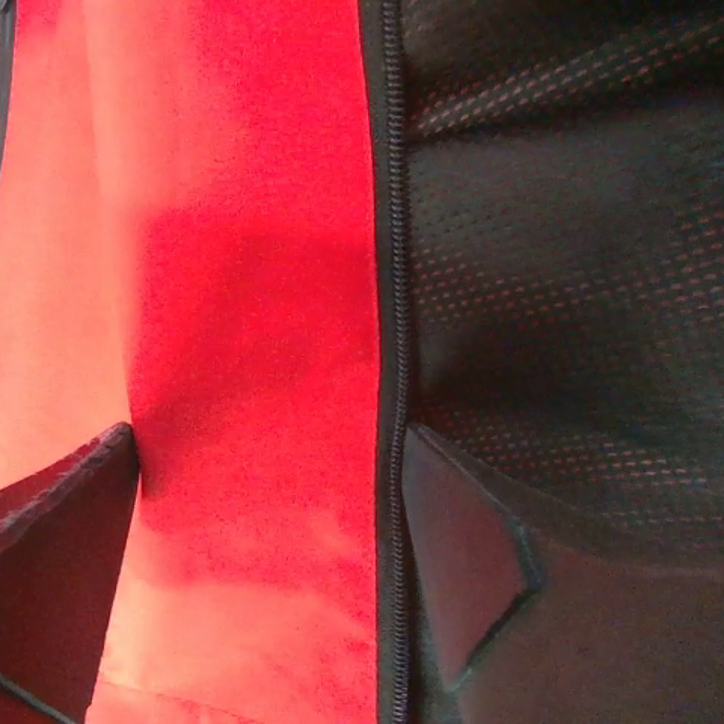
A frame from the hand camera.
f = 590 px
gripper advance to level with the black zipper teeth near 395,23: 0.056 metres.
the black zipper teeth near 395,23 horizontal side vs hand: Right.
